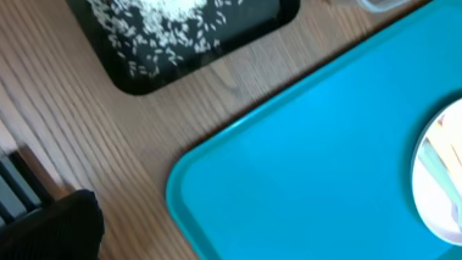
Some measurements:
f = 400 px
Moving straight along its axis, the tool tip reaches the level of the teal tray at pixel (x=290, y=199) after 25.5 centimetres.
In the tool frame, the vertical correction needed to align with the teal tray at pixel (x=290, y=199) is 24.1 centimetres down.
